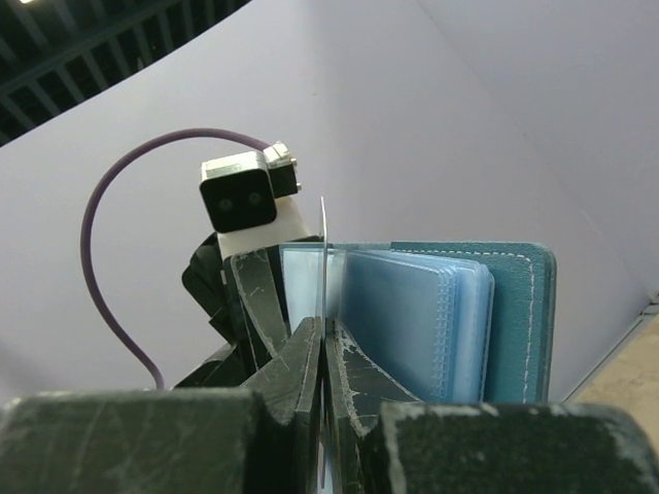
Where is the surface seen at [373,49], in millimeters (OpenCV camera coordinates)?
(83, -373, 849)

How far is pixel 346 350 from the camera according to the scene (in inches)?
4.25

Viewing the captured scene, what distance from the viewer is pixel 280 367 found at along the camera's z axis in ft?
0.312

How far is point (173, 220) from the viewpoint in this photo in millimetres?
743

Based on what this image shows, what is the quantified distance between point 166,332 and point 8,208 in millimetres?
318

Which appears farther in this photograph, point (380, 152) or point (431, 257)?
point (380, 152)

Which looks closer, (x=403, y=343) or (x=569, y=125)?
(x=403, y=343)

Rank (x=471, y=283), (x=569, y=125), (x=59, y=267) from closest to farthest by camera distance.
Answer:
(x=471, y=283)
(x=59, y=267)
(x=569, y=125)

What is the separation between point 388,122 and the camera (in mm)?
835

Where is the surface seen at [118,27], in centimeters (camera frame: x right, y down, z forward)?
(-150.6, -157.2, 319.4)

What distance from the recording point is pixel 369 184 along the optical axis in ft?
2.663

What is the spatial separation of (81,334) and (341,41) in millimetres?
682

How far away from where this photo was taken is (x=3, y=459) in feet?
0.099

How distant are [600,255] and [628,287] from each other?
8.5 cm

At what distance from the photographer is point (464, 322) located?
0.338ft

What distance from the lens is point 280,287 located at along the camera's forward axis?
0.833 ft

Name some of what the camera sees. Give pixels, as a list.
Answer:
- card (323, 257)

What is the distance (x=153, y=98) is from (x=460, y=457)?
0.847m
